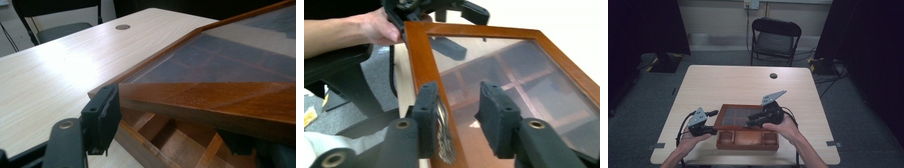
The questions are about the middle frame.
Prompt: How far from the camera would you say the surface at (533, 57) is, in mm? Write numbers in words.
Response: Two hundred thirty-eight millimetres.

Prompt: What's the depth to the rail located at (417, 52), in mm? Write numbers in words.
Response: One hundred eighty-six millimetres.

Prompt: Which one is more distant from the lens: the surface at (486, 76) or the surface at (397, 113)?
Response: The surface at (397, 113).

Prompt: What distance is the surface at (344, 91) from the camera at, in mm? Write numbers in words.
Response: Four hundred thirty-five millimetres.

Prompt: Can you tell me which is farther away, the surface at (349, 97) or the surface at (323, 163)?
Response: The surface at (349, 97).

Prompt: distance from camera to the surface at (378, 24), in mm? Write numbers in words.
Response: Two hundred fifty-one millimetres.

